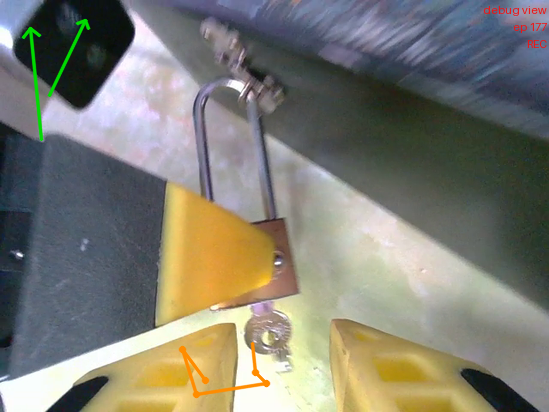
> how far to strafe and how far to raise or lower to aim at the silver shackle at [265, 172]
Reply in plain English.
Needs 6 millimetres to the left and 34 millimetres up to point at the silver shackle at [265, 172].
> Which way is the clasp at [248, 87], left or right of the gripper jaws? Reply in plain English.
Going by the photo, left.
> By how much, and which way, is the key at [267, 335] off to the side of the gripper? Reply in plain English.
I'd say 5 millimetres to the left.
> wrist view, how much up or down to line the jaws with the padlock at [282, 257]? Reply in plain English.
The padlock at [282, 257] is 13 millimetres up.
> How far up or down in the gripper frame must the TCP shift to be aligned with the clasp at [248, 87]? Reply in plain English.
A correction of 61 millimetres up.
